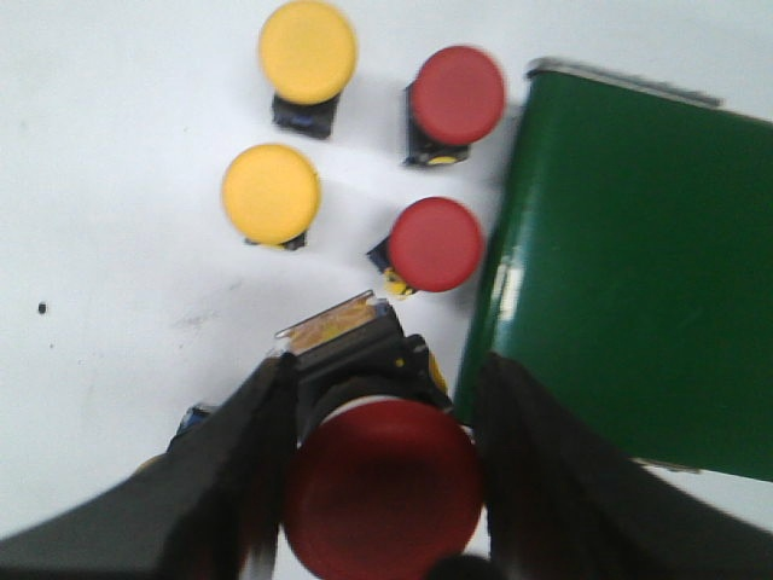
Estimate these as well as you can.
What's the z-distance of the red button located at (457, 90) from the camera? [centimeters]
23.4 cm

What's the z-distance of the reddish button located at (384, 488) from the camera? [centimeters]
10.9 cm

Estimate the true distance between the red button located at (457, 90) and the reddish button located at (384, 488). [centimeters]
16.8 cm

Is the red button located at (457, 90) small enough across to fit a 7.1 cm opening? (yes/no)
Yes

